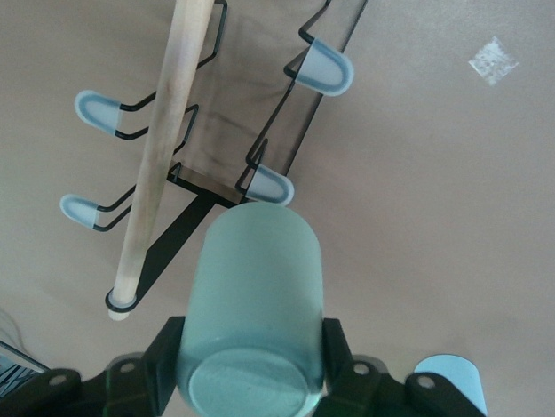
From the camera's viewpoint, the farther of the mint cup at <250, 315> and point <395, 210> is point <395, 210>.
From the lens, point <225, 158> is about 34.7 centimeters away.
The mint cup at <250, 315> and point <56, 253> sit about 43.8 centimeters from each other.
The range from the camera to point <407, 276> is 37.3 centimeters.
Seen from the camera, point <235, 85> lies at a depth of 31.2 centimeters.
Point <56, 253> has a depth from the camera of 45.7 centimeters.
